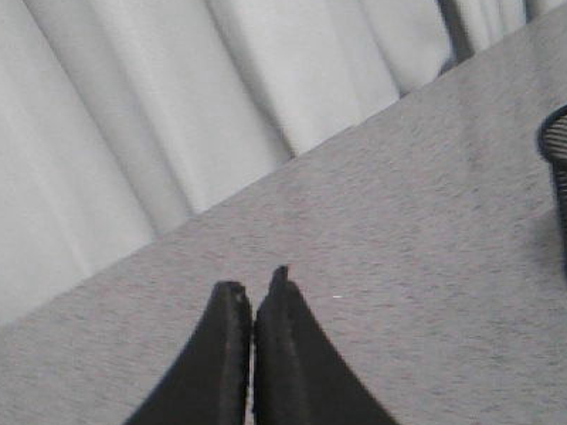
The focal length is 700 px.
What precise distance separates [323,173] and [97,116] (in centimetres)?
20.3

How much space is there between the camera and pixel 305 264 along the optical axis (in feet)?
1.73

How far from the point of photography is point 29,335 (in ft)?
1.83

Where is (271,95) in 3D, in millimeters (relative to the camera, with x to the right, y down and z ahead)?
(-11, -108, 637)

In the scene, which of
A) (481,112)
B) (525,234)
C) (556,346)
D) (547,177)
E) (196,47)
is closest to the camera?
(556,346)

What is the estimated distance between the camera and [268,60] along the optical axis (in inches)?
24.26

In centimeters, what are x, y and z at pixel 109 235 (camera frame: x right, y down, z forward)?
(-14.6, 2.0, 58.9)

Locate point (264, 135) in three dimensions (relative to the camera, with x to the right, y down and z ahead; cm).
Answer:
(-1.8, -7.2, 64.9)

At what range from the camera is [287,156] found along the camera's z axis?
675mm

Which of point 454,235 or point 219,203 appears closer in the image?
point 454,235

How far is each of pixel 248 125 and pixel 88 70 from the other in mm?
155

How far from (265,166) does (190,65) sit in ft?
0.43

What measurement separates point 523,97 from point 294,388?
23.48 inches

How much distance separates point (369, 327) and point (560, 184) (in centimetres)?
14.6

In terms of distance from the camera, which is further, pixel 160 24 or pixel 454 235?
pixel 160 24

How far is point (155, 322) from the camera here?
523 mm

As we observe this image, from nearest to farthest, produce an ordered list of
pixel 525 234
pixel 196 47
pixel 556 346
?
pixel 556 346, pixel 525 234, pixel 196 47

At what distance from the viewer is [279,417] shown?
82 millimetres

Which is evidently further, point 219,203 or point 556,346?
point 219,203

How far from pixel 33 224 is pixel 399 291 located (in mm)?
291

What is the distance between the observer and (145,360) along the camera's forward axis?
1.617 ft

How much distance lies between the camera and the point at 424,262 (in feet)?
1.60

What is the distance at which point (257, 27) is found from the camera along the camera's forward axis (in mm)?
597
